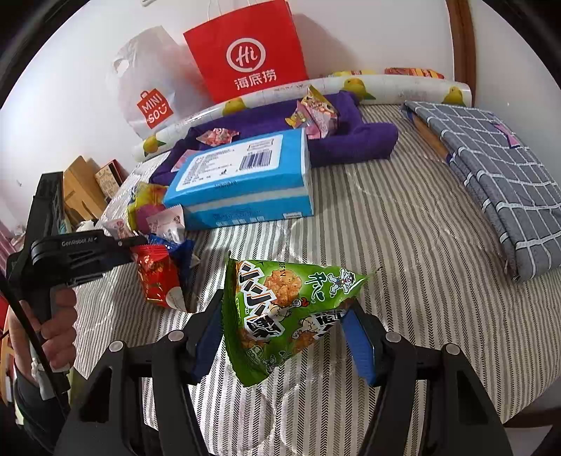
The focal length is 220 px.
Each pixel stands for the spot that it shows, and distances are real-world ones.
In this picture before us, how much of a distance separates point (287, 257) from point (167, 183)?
22.5 centimetres

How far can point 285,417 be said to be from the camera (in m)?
0.111

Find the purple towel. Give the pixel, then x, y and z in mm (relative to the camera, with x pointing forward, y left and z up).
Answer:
[350, 143], at (227, -77, 111)

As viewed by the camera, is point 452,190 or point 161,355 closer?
point 161,355

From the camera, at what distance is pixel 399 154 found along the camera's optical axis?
247 mm

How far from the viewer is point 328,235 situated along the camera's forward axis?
0.194m

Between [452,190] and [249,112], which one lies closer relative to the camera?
[452,190]

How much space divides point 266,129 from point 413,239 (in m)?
0.321

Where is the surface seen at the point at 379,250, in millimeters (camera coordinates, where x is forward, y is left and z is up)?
(172, -81, -10)

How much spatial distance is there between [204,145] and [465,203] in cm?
45.2

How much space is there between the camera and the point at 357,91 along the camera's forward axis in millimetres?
332

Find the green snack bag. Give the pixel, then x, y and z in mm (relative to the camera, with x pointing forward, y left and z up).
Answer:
(280,308), at (89, 2, -30)

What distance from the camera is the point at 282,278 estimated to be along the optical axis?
3.83 inches

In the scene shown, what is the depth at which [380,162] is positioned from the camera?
0.799 feet

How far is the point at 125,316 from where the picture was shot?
190mm

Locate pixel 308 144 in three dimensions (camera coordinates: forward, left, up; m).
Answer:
(0.235, -0.028, 0.111)

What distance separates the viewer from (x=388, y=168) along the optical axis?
0.234 m

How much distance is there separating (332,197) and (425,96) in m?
0.366
